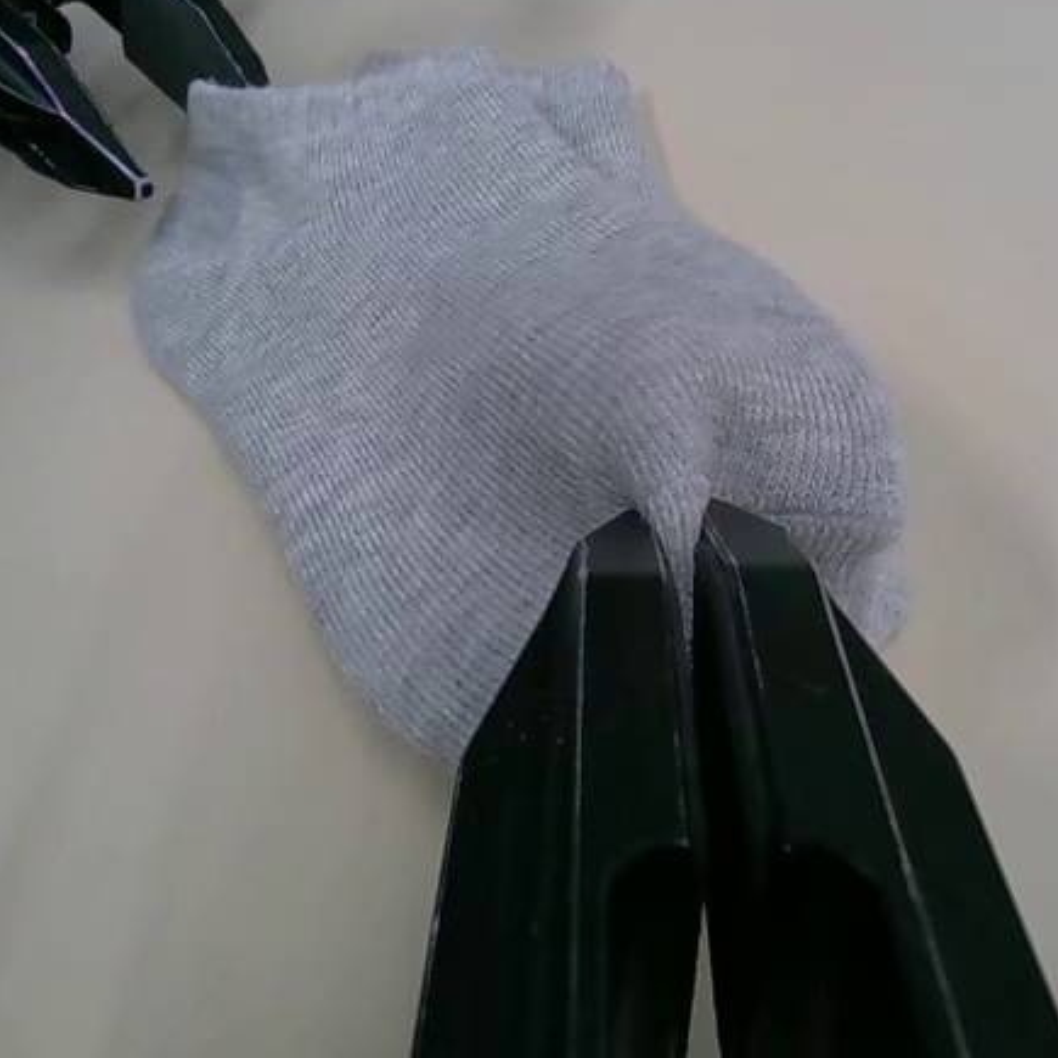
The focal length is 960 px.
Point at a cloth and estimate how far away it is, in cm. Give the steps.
Location: (429, 293)
Opposite edges: (275, 529), (736, 243)
Apparent span = √((736 − 275)² + (529 − 243)²) = 543 px
Actual span ≈ 8.0 cm
Distance = focal length × actual span ÷ apparent span = 960 × 8.0 ÷ 543 = 14.1 cm
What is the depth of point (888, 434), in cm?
11.1
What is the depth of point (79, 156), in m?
0.17
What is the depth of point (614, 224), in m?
0.15
